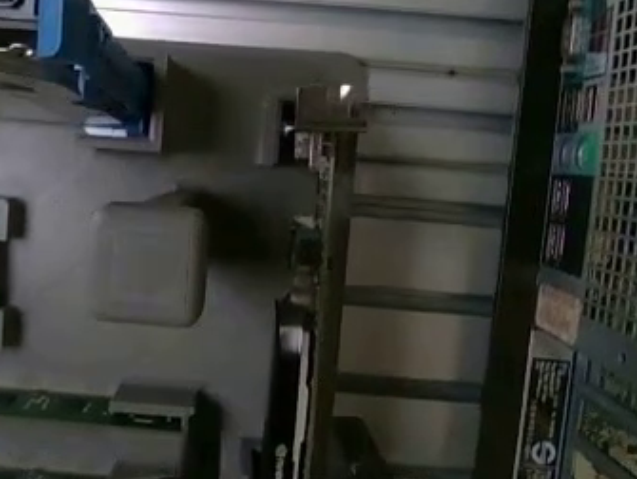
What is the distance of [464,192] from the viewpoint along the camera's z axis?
13.16 inches

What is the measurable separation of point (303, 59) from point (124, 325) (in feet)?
0.451

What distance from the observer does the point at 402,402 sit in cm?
34.0

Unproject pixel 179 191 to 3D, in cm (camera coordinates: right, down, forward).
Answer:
(-5.9, -2.1, 31.4)

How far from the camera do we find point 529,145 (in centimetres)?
31.6

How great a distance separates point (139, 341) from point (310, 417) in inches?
3.95

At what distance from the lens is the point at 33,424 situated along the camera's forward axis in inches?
12.41

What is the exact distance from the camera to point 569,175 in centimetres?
30.2

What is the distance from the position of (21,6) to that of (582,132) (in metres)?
0.211

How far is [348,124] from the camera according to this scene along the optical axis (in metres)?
0.197

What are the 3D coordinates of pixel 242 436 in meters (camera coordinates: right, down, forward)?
(-0.034, 0.086, 0.327)

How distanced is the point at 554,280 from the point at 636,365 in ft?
0.225

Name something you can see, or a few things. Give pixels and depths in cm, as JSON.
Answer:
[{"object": "gpu", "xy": [299, 396], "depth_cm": 25.1}]

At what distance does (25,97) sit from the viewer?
0.221m

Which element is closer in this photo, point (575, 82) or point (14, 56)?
point (14, 56)

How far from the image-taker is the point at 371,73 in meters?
0.326

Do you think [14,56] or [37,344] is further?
[37,344]

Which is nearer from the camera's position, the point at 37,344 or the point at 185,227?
the point at 185,227
